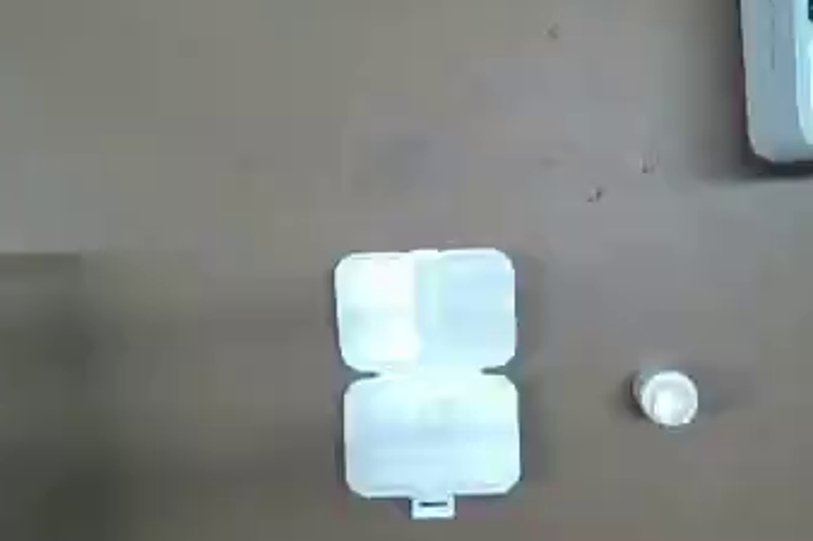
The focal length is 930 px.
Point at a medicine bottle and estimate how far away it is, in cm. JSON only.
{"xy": [667, 397], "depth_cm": 55.1}
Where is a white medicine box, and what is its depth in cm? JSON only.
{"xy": [429, 373], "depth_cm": 58.6}
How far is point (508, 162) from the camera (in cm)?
58.4
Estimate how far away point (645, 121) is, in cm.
58.1
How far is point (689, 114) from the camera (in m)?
0.581
